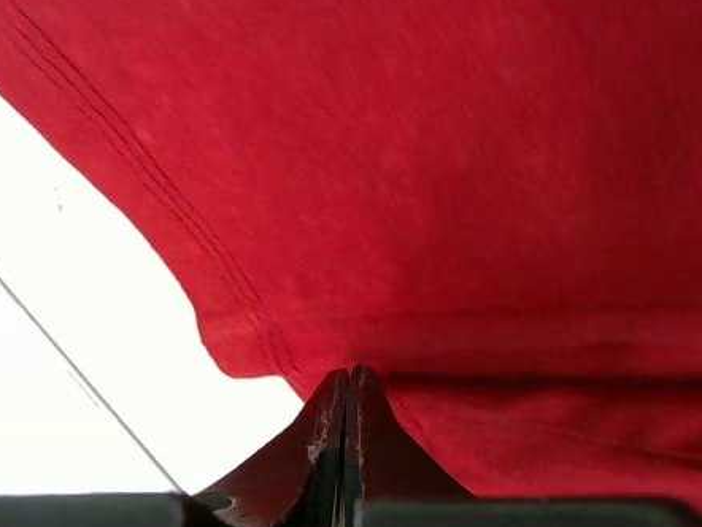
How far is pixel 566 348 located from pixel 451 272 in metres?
0.028

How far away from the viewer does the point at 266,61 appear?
0.404 ft

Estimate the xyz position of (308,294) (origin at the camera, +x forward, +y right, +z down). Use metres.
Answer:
(0.160, -0.011, 0.008)

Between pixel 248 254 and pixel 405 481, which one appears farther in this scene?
pixel 248 254

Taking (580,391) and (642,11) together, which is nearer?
(642,11)

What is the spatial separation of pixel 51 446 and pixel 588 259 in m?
0.335

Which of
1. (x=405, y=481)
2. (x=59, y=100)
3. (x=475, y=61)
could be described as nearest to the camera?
(x=405, y=481)

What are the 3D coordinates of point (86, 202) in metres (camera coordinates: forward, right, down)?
(0.182, -0.075, -0.017)

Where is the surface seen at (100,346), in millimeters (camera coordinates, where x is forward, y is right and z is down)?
(240, -95, 32)

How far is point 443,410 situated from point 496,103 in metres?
0.078

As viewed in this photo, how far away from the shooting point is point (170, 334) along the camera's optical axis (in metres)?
0.208

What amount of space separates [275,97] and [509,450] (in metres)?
0.098

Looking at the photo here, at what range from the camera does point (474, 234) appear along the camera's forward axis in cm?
12.5

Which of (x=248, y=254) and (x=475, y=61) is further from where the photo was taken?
(x=248, y=254)

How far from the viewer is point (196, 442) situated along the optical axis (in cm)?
25.6

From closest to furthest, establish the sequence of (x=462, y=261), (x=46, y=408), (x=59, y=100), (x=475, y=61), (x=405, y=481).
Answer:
1. (x=405, y=481)
2. (x=475, y=61)
3. (x=462, y=261)
4. (x=59, y=100)
5. (x=46, y=408)

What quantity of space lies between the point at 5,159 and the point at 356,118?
0.123 meters

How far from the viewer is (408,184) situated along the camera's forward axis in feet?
0.411

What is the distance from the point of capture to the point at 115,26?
0.440ft

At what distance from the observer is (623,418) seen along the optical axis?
127 mm

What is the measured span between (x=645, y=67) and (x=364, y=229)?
65 mm

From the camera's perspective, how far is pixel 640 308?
0.116 metres

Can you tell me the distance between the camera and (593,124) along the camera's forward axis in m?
0.100
